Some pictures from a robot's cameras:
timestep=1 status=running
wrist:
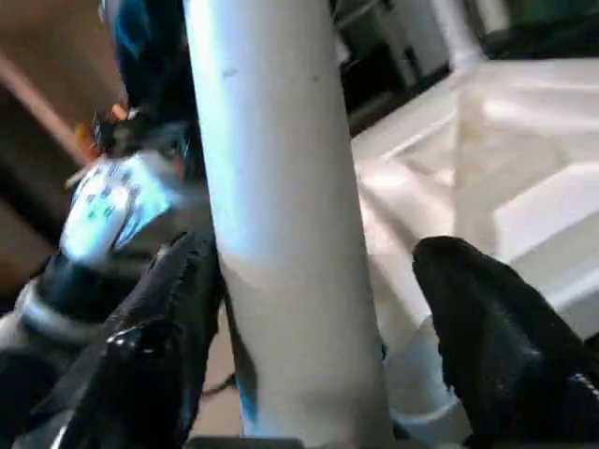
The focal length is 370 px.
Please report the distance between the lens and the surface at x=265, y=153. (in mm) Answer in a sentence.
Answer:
It's about 90 mm away.
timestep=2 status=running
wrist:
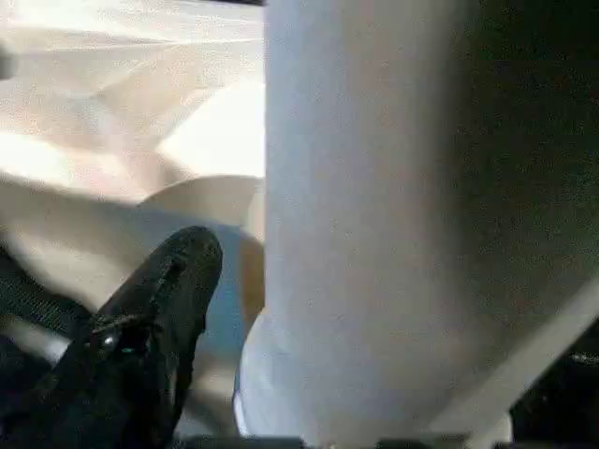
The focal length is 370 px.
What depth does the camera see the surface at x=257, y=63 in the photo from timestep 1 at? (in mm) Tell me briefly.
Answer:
Close to 91 mm.
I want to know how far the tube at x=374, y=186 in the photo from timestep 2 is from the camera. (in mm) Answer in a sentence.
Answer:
Its depth is about 49 mm.
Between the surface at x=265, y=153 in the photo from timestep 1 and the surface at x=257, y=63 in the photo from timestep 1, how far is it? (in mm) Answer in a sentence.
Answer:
My estimate is 23 mm.
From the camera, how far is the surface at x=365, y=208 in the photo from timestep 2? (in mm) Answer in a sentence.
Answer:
Its depth is about 51 mm.
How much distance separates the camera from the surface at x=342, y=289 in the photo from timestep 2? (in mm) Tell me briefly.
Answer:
Roughly 60 mm.
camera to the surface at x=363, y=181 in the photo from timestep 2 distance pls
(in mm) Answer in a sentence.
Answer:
It's 49 mm away.
